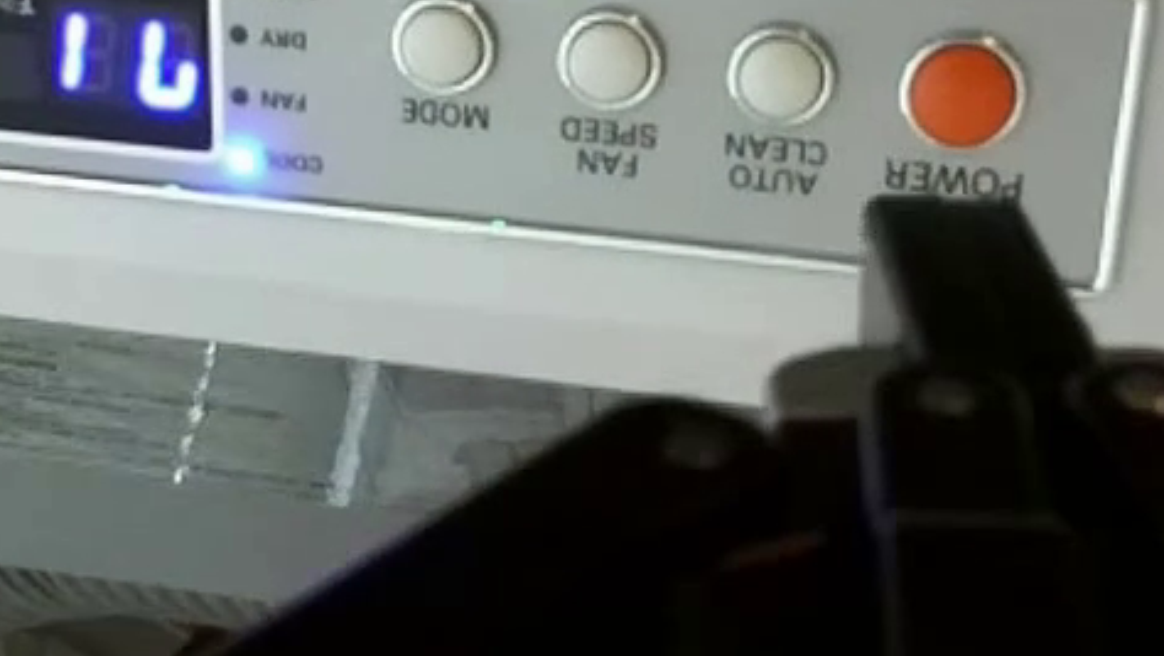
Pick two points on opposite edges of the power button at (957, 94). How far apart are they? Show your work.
Real span ≈ 1.7 cm
Opposite edges: (902, 94), (1022, 94)
Apparent span = 1022 - 902 = 120 px
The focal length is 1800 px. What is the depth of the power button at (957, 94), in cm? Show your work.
Depth = focal length * real span / apparent span = 1800 * 1.7 / 120 = 25.5 cm
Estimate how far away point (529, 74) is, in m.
0.27
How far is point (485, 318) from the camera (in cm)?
28.6
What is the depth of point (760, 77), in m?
0.27
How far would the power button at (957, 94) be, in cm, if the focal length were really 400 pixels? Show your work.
Depth = focal length * real span / apparent span = 400 * 1.7 / 120 = 5.7 cm
